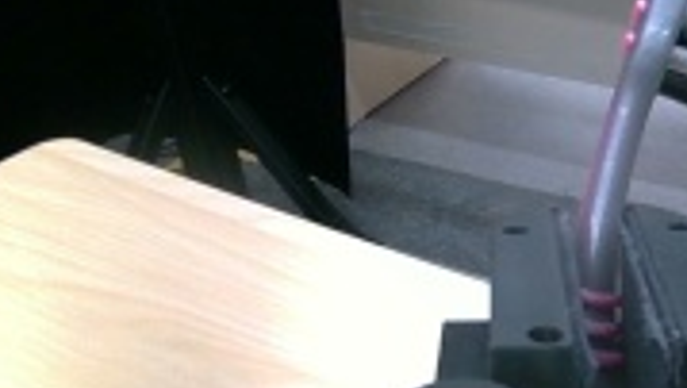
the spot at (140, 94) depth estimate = 162 centimetres
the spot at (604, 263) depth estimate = 10 centimetres
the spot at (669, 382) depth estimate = 7 centimetres
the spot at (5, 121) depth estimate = 142 centimetres
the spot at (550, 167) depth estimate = 180 centimetres
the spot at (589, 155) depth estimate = 180 centimetres
